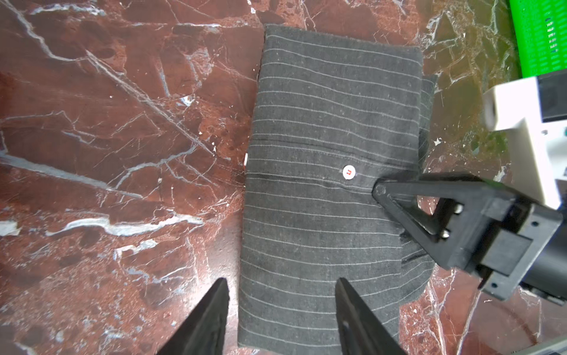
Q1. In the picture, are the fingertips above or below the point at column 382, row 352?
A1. above

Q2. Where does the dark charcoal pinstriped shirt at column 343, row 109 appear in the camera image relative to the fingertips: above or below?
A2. above

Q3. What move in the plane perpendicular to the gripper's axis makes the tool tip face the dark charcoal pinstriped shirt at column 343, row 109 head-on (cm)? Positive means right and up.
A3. [6.1, 5.6]

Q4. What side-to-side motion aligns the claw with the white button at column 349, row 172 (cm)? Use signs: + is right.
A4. 6.6

